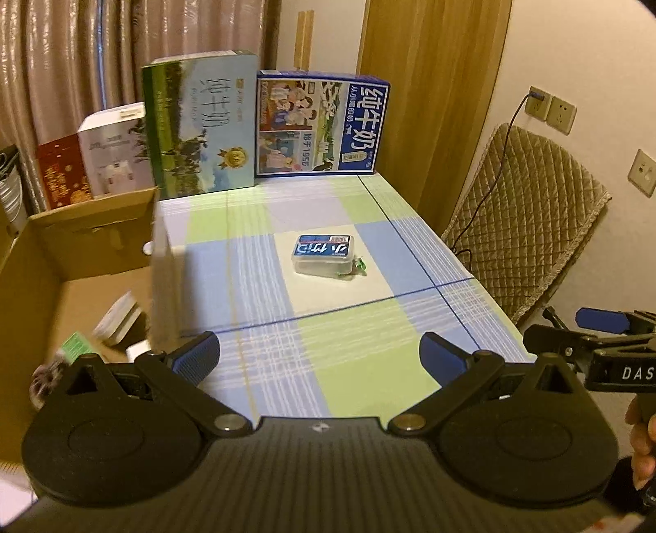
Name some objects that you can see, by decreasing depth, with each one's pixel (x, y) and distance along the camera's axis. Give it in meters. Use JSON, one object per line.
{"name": "quilted beige cushion", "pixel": [544, 205], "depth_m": 0.659}
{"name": "white wall socket", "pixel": [539, 109], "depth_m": 0.640}
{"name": "white wall socket", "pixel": [561, 115], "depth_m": 0.578}
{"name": "green and blue milk carton", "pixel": [200, 108], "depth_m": 0.457}
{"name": "small white box", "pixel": [113, 143], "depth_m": 0.426}
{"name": "small clear plastic box", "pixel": [327, 256], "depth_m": 0.418}

